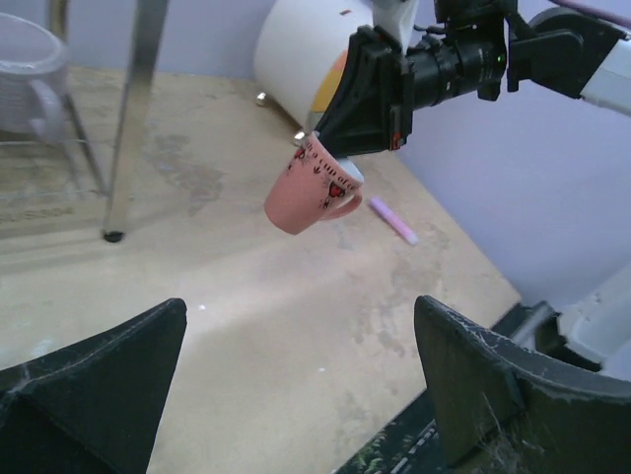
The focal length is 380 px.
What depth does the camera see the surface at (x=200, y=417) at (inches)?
Maybe 14.9 in.

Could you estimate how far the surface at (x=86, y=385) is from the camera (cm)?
8.4 cm from the camera.

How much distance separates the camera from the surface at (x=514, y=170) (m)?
0.796 m, roughly.

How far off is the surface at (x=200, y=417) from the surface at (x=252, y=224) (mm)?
Somewhere around 279 mm.

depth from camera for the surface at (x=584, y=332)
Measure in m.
I'd say 0.476 m.

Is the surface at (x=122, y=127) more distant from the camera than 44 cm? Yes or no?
No.

